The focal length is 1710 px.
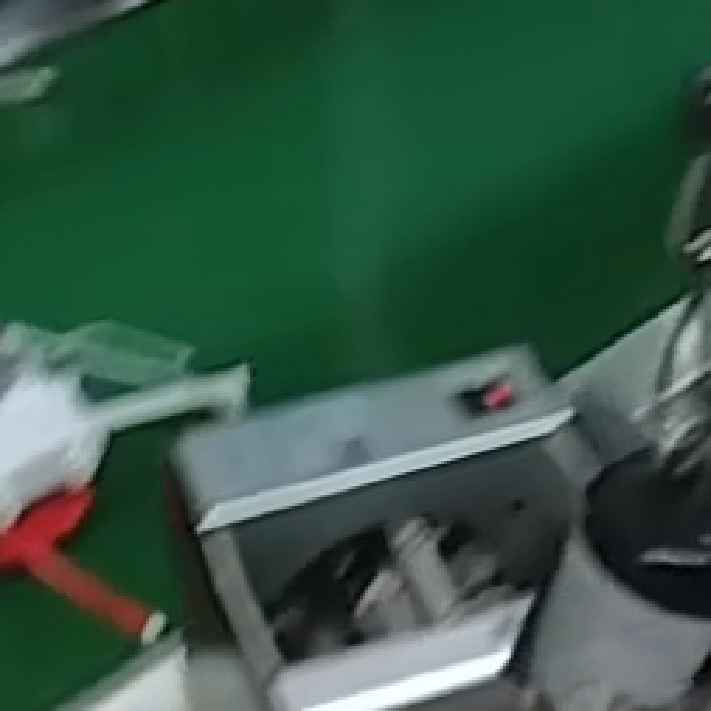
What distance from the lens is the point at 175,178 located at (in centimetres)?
112.7

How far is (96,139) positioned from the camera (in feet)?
3.561

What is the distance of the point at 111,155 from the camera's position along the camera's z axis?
109.5 centimetres

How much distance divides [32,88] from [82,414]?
33.1 cm

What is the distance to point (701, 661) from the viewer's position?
34.7 centimetres

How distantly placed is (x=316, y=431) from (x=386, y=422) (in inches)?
0.89

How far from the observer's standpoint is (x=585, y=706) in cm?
36.3

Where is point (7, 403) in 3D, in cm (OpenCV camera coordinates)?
(-13.8, 1.9, 67.0)

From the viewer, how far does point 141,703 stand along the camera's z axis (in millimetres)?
627

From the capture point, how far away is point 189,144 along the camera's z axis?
112.4cm

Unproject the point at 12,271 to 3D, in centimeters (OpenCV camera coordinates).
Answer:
(-21.8, -5.4, 108.0)

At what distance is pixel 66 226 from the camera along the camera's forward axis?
42.81 inches

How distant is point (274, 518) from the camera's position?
519 mm

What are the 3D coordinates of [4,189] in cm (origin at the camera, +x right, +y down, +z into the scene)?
(-22.0, -10.4, 106.5)
